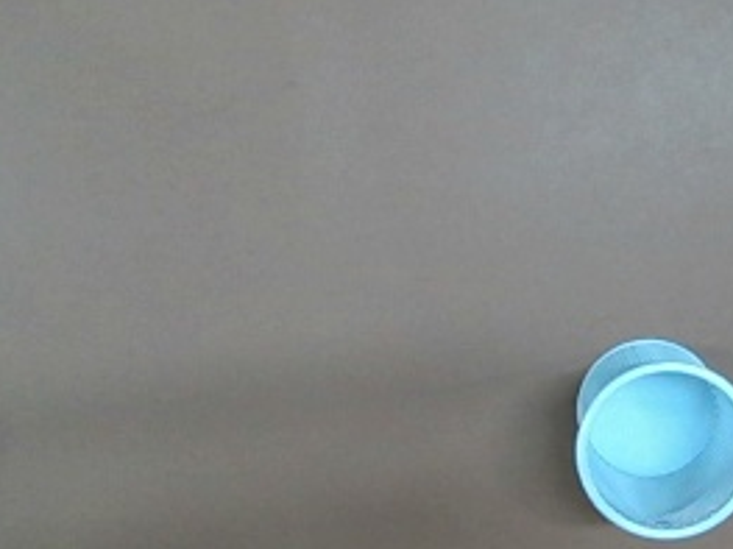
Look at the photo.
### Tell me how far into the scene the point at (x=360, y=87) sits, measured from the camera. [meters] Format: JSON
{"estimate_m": 0.620}

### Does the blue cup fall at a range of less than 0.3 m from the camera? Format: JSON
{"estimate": false}

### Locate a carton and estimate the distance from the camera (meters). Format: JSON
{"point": null, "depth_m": null}

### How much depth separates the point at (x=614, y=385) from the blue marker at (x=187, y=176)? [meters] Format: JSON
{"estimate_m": null}

